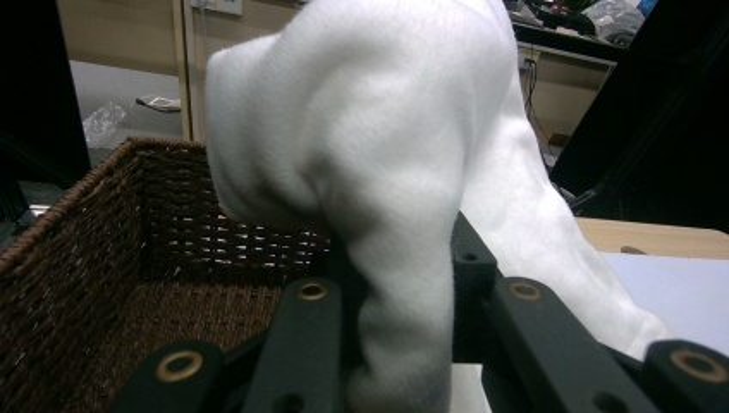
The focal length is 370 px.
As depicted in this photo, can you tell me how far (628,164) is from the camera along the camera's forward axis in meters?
1.33

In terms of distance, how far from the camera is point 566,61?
1.51 meters

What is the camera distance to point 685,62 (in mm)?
1121

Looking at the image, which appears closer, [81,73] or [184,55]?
[184,55]

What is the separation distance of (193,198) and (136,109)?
1919mm

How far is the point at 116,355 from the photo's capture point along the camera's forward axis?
24.1 centimetres

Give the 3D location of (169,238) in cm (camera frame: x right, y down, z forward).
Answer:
(-15.2, 2.5, 29.3)

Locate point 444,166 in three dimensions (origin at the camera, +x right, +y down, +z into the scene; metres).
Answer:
(0.015, -0.008, 0.070)

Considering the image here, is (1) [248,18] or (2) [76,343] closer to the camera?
(2) [76,343]

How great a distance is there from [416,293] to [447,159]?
0.03m

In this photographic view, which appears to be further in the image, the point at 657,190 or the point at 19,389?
the point at 657,190

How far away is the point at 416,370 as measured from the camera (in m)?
0.07

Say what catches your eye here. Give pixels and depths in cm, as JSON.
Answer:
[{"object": "white cloth", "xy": [377, 172], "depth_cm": 6.7}]

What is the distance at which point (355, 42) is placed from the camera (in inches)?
2.65

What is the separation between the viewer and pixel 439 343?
70mm

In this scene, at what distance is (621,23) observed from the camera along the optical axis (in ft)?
4.90

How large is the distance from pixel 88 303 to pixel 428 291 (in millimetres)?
230

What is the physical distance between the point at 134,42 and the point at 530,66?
5.025 ft
